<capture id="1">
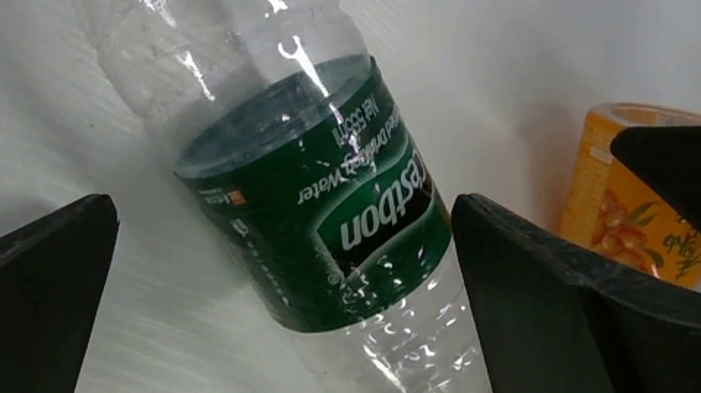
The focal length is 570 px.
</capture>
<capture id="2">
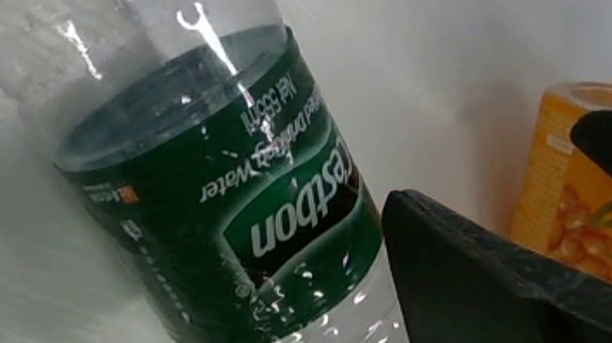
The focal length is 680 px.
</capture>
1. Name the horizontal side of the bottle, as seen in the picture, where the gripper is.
right
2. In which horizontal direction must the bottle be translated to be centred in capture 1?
right
